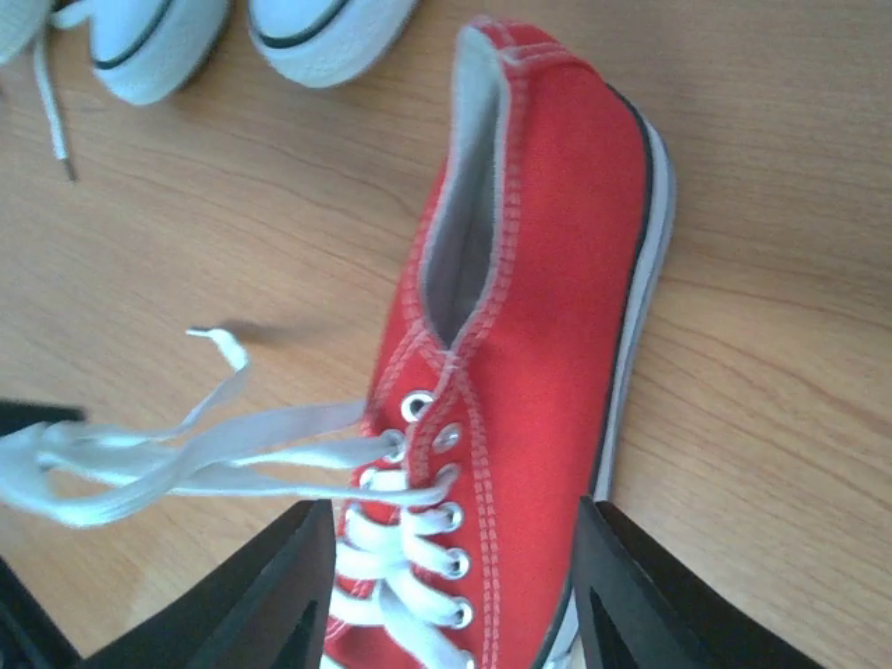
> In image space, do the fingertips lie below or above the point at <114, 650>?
In the photo, the fingertips are above the point at <114, 650>.
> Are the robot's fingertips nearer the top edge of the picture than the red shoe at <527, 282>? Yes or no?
No.
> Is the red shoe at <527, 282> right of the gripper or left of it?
It's right for the red shoe at <527, 282>.
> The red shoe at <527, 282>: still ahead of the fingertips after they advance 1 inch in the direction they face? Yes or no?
yes
